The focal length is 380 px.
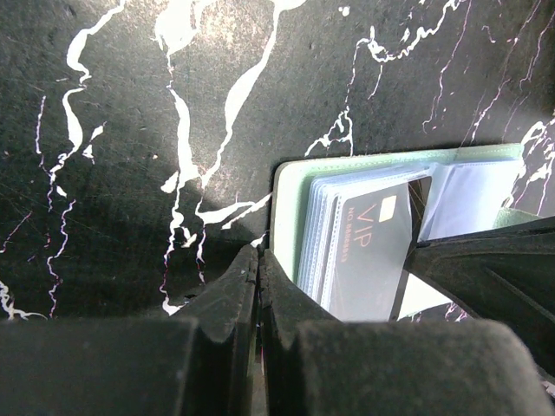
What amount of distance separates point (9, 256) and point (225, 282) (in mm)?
63

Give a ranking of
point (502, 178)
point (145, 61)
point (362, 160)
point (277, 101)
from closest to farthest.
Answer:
1. point (145, 61)
2. point (277, 101)
3. point (362, 160)
4. point (502, 178)

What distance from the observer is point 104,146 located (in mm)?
106

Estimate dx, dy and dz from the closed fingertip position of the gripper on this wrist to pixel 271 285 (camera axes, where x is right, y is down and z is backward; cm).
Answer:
(0.7, 0.2, 4.6)

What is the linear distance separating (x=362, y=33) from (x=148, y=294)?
12.2cm

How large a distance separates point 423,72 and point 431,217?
7.0cm

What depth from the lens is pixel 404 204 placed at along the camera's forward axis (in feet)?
0.555

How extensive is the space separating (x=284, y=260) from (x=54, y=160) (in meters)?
0.093

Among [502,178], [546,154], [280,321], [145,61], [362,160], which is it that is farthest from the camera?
[546,154]

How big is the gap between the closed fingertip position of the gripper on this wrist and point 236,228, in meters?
0.015

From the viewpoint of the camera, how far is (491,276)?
0.559ft

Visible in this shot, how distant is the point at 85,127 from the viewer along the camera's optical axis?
10.1 centimetres

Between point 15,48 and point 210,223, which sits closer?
point 15,48

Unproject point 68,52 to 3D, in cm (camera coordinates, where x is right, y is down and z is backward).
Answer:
(-5.3, -4.0, -9.3)

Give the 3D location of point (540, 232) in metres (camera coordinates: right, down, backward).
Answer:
(0.111, 0.011, -0.161)

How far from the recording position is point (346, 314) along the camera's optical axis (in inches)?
7.04

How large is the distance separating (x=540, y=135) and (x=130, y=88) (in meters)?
0.238

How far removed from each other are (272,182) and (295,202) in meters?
0.013

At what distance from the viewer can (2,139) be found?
9.3 centimetres

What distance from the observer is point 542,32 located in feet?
0.626

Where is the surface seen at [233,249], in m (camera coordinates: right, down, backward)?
(-0.017, 0.016, -0.145)

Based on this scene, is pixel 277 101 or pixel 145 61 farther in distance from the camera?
pixel 277 101

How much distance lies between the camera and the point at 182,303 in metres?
0.142

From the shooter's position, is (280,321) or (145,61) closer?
(280,321)

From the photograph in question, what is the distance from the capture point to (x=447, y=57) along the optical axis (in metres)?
0.164

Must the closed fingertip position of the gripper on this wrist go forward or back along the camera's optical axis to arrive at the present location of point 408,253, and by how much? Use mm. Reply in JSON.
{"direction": "forward", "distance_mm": 41}

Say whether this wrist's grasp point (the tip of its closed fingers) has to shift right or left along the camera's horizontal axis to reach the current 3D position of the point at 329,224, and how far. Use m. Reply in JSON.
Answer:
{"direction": "right", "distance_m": 0.028}
